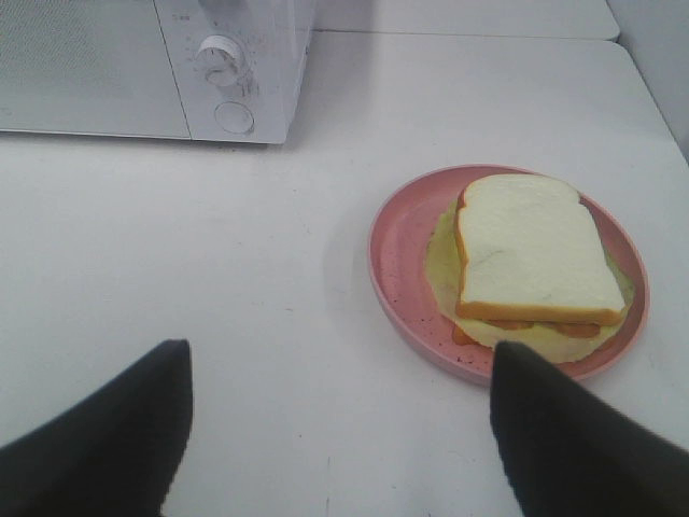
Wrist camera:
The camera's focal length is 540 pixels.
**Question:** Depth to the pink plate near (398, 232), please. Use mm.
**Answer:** 458 millimetres

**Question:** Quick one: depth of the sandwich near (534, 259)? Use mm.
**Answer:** 385 millimetres

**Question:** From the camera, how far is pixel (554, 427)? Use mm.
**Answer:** 92 millimetres

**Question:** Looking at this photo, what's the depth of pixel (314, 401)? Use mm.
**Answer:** 370 millimetres

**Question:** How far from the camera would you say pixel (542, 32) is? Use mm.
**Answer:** 693 millimetres

